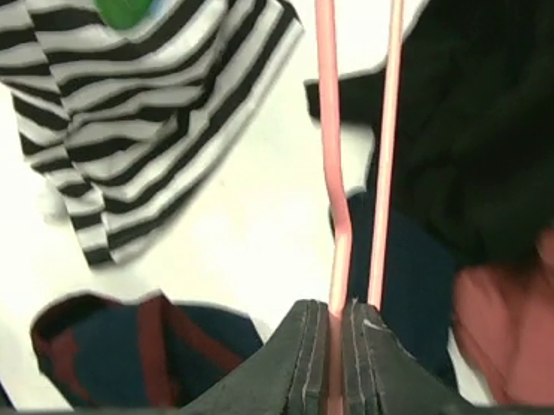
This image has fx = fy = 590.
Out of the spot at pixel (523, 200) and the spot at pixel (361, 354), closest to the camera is the spot at pixel (361, 354).
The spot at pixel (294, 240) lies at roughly 55 centimetres from the camera.
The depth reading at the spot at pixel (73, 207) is 58 centimetres.
